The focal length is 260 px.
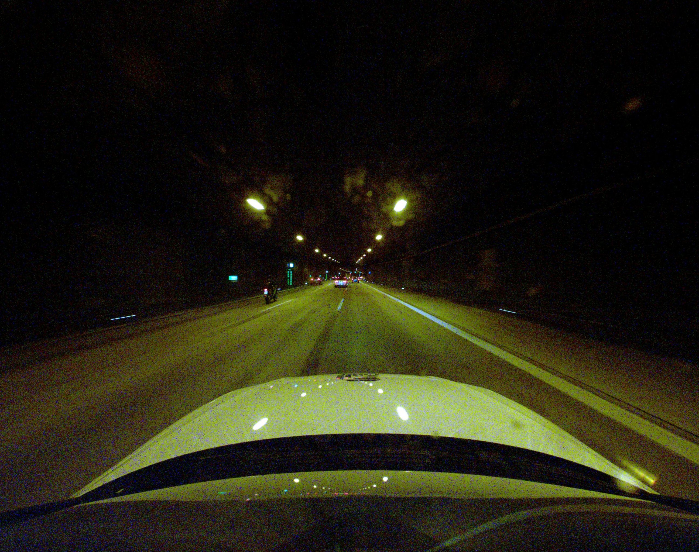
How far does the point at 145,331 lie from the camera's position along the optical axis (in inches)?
309

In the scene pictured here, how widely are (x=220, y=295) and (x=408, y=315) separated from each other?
14375 millimetres

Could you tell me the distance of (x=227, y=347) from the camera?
5.86 meters

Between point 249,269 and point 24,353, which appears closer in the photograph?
point 24,353

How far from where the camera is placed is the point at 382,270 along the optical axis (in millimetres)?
56884

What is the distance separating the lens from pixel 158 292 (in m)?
12.6

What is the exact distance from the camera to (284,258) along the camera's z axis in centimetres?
3610

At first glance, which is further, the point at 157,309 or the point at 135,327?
the point at 157,309

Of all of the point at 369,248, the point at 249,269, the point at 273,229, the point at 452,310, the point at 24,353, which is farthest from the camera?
the point at 369,248

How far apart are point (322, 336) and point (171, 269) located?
36.4ft

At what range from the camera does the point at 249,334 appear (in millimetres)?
7220

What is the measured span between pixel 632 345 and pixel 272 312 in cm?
1131

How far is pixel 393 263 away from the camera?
41749 millimetres

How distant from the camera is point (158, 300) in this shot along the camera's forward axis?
41.4 feet

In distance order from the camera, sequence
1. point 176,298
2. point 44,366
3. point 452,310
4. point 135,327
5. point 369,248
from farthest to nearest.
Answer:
point 369,248 → point 176,298 → point 452,310 → point 135,327 → point 44,366

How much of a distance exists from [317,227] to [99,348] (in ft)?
51.4

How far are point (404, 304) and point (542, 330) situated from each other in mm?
7638

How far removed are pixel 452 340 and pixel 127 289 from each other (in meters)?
12.7

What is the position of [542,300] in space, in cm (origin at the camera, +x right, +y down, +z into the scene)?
(665, 92, 924)

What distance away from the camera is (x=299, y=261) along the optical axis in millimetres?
47452

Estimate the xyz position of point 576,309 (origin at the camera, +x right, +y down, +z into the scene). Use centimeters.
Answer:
(666, 103, 785)

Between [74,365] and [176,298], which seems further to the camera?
[176,298]

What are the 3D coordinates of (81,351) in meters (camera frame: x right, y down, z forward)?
(-6.03, 1.67, 5.76)
